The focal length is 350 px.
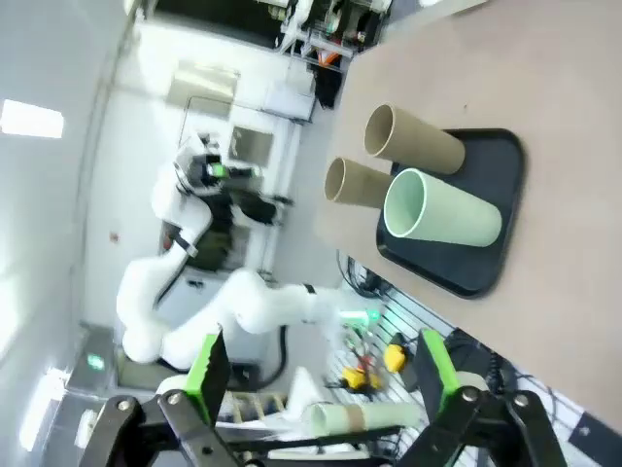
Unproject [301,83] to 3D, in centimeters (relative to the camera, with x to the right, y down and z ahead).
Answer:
(-13.4, -208.2, 414.3)

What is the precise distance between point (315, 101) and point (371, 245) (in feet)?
12.071

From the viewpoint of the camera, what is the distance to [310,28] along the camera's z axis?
2.635m

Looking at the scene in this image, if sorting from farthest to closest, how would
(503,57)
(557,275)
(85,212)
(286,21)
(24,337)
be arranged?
(85,212) → (286,21) → (24,337) → (503,57) → (557,275)

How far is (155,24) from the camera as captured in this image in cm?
338.1

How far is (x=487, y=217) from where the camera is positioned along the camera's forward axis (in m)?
0.442

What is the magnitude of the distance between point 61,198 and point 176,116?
166.4 centimetres

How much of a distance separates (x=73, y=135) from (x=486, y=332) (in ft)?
12.241

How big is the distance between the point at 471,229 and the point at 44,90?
291.4cm

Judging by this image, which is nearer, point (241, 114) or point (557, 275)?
point (557, 275)

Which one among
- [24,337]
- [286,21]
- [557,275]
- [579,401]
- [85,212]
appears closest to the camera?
[579,401]

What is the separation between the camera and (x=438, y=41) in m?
0.630

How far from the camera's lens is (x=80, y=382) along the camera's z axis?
3483 mm

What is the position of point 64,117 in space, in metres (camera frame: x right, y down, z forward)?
(-2.223, -1.170, 2.460)

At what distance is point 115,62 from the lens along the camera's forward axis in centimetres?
328.4

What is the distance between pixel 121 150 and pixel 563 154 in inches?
169.76

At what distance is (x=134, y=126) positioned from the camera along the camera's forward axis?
364.3 centimetres

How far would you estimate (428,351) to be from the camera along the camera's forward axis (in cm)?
12.1

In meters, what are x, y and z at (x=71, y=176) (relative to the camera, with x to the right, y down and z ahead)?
(-2.499, -0.738, 3.015)

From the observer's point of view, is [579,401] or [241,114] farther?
[241,114]

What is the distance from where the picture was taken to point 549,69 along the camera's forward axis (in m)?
0.381

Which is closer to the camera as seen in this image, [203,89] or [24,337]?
[24,337]

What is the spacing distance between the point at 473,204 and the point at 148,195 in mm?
4139
